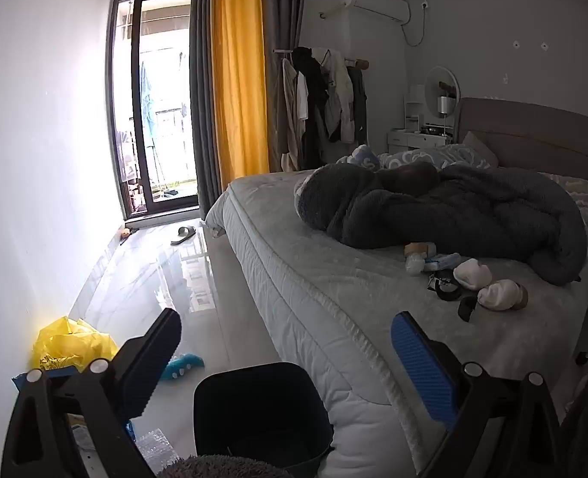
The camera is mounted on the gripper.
Has the surface at (325, 304) got more than 0.17 m of space between it and the camera? Return a boolean.
True
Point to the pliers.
Not in frame
What's the distance to the slipper at (184, 235) from the camera position in metres? Roughly is fine. Digits only.
1.8
Do you see a dark bin anywhere? Return a boolean.
True
